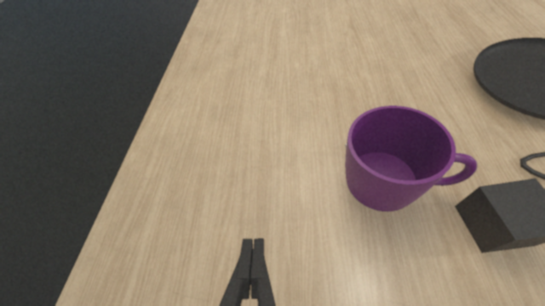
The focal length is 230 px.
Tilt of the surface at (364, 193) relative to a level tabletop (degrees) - 85°
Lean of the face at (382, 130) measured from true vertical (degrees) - 4°
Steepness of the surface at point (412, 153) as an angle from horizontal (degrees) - 84°
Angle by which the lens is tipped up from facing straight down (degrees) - 36°
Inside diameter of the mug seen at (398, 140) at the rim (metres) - 0.092 m
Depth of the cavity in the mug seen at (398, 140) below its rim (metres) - 0.081 m
